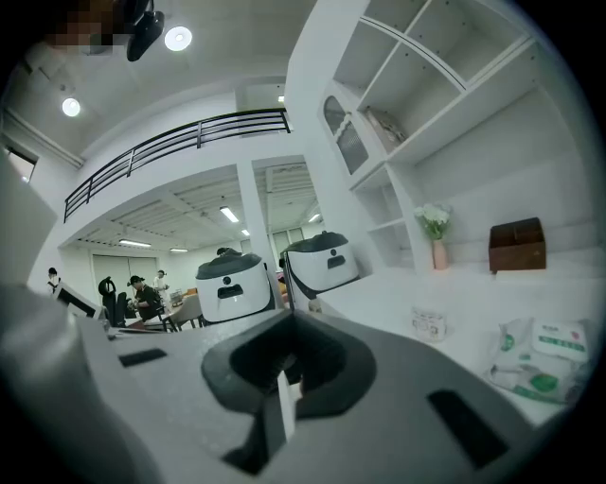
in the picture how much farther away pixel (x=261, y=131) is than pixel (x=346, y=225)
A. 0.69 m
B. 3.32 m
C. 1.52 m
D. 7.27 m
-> A
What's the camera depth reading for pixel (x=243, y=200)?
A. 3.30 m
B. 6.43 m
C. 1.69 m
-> C
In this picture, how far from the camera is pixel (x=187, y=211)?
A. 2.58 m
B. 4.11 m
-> A
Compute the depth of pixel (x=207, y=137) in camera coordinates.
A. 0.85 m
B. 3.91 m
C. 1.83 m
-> C
